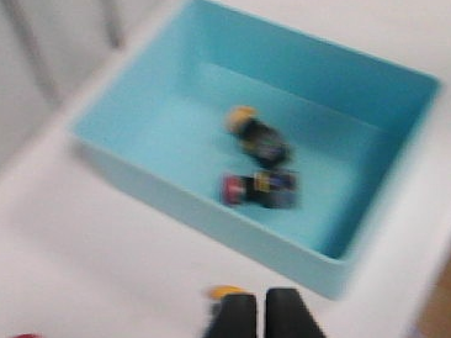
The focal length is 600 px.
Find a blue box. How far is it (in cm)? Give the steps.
Location: (348, 107)
Opposite edges: (198, 229), (293, 30)
Span in the image = √((293 − 198)² + (229 − 30)²) = 221 px
Real span ≈ 24.3 cm
Distance = focal length × real span / span in the image = 600 × 24.3 / 221 = 66.0 cm
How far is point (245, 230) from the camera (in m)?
0.56
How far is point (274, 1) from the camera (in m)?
0.83
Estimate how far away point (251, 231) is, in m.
0.55
